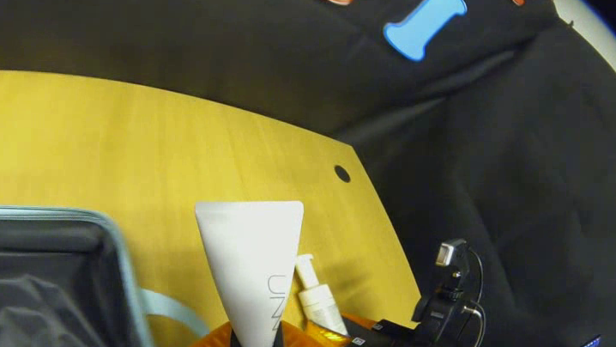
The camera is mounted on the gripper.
### Give an estimate of the distance between the yellow desk at (101,143) and the white tube at (251,281). Answer in meters. Answer in JSON.
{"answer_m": 0.394}

### What is the distance between the camera and the yellow desk at (101,143) (meters)? Answer in JSON.
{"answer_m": 0.340}

### Tell me the distance from the camera to the white pump bottle at (320,302). Answer in meters. Answer in JSON.
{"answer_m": 0.339}

### The white tube at (251,281) — depth (meters)? Answer in JSON.
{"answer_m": 0.104}

### Of the spot at pixel (443,224) and the spot at pixel (340,274), which one is farther from the camera? Answer in JSON.
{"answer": "spot at pixel (443,224)"}

### The spot at pixel (222,342) or the spot at pixel (298,319): which one is farther away from the camera? Answer in JSON.
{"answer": "spot at pixel (298,319)"}

